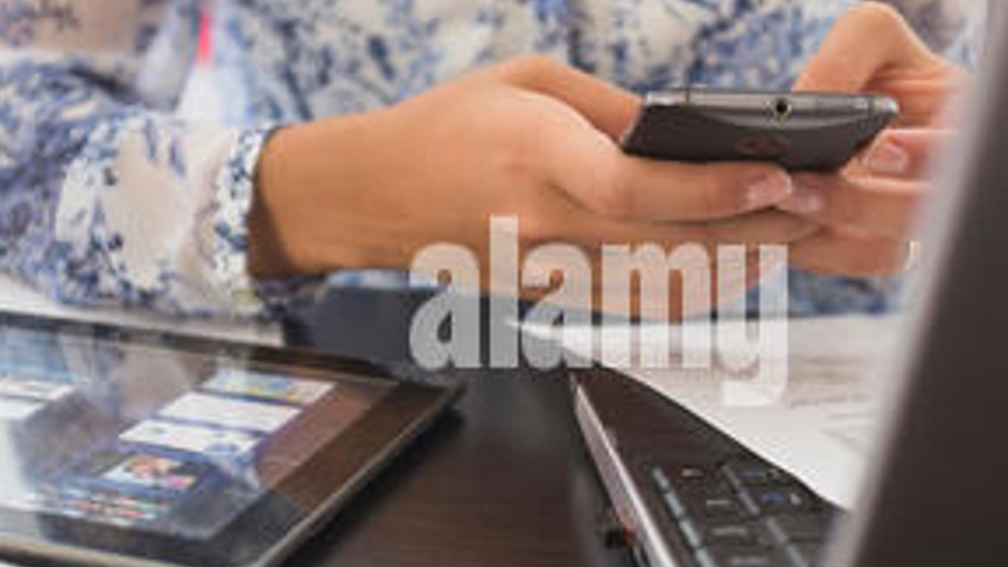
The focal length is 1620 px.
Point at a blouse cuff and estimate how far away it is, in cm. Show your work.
Pixel: (236, 239)
Endpoints: (239, 134), (264, 316)
Span in pixels = √((264 − 239)² + (316 − 134)²) = 184 px
Real span ≈ 6.8 cm
Distance = focal length × real span / span in pixels = 1620 × 6.8 / 184 = 59.9 cm
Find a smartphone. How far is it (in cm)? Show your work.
Pixel: (757, 127)
Endpoints: (631, 127), (897, 117)
Span in pixels = √((897 − 631)² + (127 − 117)²) = 266 px
Real span ≈ 7.4 cm
Distance = focal length × real span / span in pixels = 1620 × 7.4 / 266 = 45.1 cm
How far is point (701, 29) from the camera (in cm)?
77.8
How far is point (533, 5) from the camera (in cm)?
75.5
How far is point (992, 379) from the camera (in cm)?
25.4
